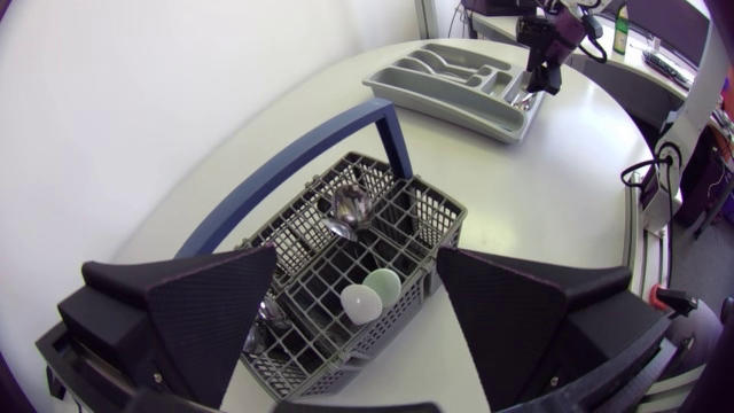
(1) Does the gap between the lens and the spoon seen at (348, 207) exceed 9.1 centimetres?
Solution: yes
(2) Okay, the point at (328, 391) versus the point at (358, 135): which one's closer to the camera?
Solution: the point at (328, 391)
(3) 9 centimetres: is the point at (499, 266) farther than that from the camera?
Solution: no
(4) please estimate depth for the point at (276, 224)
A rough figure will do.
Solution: 25 centimetres
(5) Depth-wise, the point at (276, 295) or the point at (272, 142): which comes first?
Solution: the point at (276, 295)
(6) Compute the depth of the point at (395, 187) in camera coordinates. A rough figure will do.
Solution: 24 centimetres
